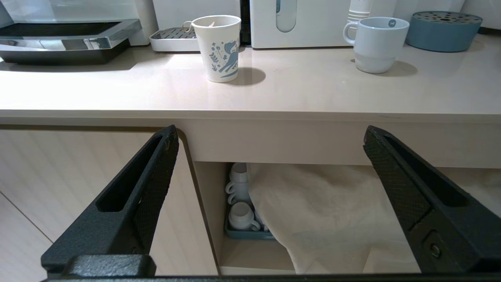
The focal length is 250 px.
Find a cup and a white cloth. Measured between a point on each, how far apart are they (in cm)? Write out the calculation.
Cup: pixel (381, 30), depth ≈ 38.3 cm
White cloth: pixel (322, 205), depth ≈ 64.6 cm
Difference in the image plane ≈ 32.9 cm
Depth difference = 64.6 − 38.3 = 26.3 cm
Total distance = √(difference in the image plane² + depth difference²) = √(32.9² + 26.3²) = 42.1 cm
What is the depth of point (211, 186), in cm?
56.1
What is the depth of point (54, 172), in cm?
45.9
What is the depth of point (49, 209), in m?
0.539
